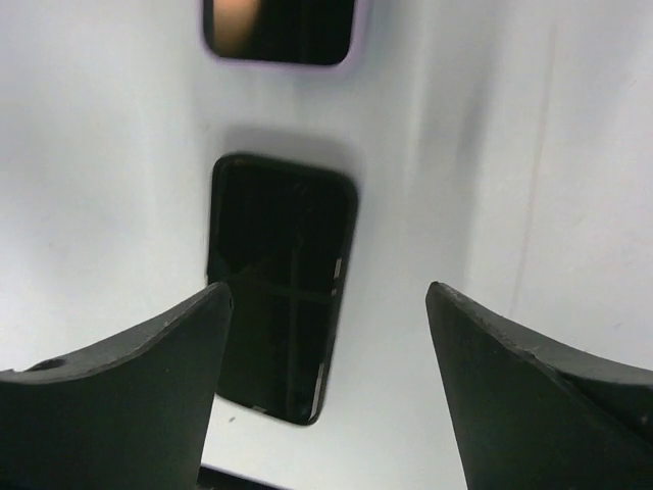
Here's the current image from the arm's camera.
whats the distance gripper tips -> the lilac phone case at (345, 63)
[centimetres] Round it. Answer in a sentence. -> The gap is 10 cm.
